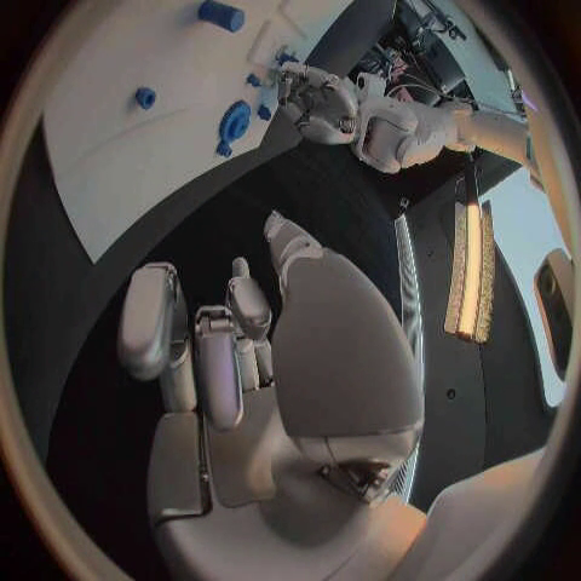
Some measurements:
Input: Give me the depth of the spot at pixel (x=219, y=172).
Output: Approx. 30.0 centimetres
Input: How far is it from the spot at pixel (x=240, y=113) over to the spot at pixel (x=159, y=153)?
Output: Approx. 12.8 centimetres
Input: I wonder if the spot at pixel (x=159, y=153) is further away from the camera than the spot at pixel (x=240, y=113).
Output: No
